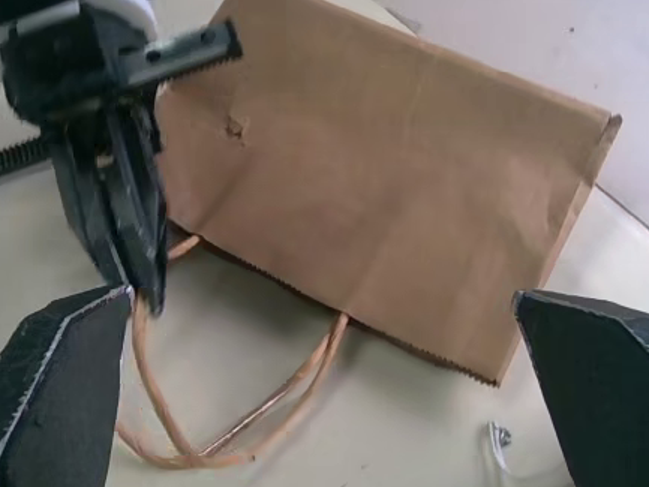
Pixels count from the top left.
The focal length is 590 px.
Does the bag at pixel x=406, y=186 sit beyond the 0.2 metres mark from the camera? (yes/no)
yes
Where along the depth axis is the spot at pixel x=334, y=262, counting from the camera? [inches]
10.0 inches
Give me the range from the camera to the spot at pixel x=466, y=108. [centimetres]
26.5 centimetres
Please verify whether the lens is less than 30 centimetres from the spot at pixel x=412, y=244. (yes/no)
yes
